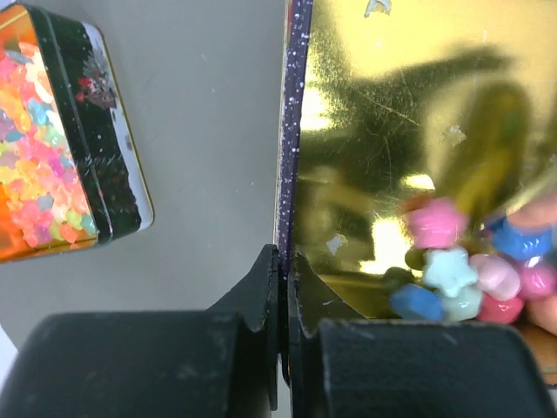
The depth of the point at (50, 77) is 22.4 cm.
In the comparison between the point at (386, 54) and the point at (111, 51), the closer to the camera is the point at (386, 54).
The point at (53, 401) lies at roughly 2.9 cm from the camera.
Of the point at (192, 316) and the point at (162, 36), nearest the camera position is the point at (192, 316).
Along the camera's viewing axis, the point at (204, 266) is 28.0 cm out.
